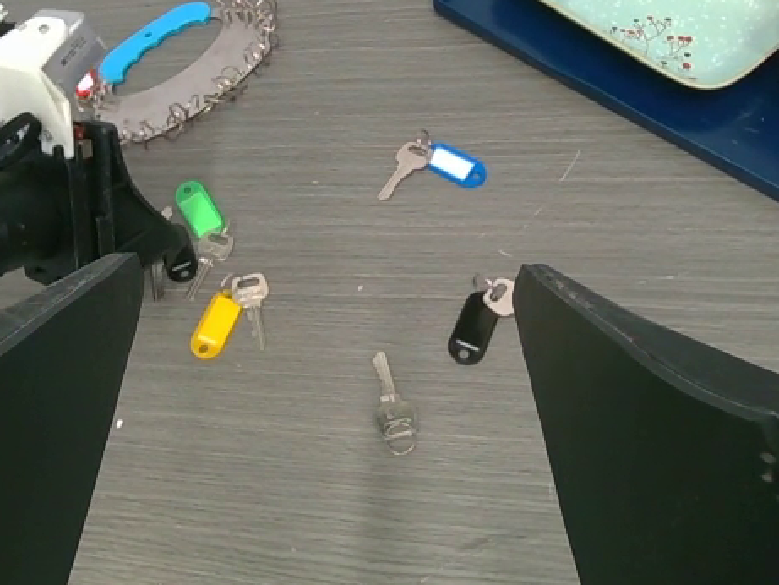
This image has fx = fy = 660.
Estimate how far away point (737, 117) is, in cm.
44.3
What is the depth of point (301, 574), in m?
0.349
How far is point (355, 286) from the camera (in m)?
0.431
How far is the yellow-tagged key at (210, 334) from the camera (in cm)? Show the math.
Real span: about 4.3 cm
Edges: (199, 357), (231, 297)
Span in pixels = sqrt((231 - 199)^2 + (357 - 297)^2) = 68 px
Depth = focal length * real span / span in pixels = 660 * 4.3 / 68 = 41.7 cm
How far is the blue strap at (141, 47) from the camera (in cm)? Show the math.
Real span: about 11.6 cm
Edges: (100, 77), (206, 2)
Span in pixels = sqrt((206 - 100)^2 + (77 - 2)^2) = 130 px
Depth = focal length * real span / span in pixels = 660 * 11.6 / 130 = 58.9 cm
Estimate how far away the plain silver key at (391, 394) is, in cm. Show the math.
Real span: about 5.7 cm
Edges: (385, 355), (401, 453)
Span in pixels = sqrt((401 - 385)^2 + (453 - 355)^2) = 99 px
Depth = focal length * real span / span in pixels = 660 * 5.7 / 99 = 38.0 cm
